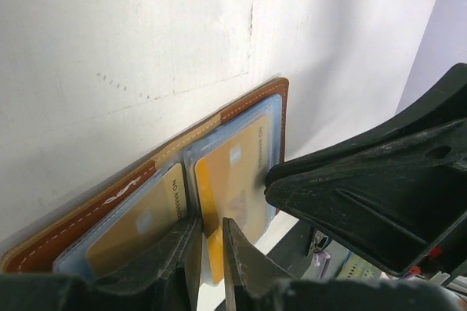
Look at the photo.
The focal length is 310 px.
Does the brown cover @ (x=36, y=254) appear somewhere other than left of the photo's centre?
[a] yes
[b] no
[b] no
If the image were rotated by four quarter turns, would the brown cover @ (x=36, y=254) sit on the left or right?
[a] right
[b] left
[b] left
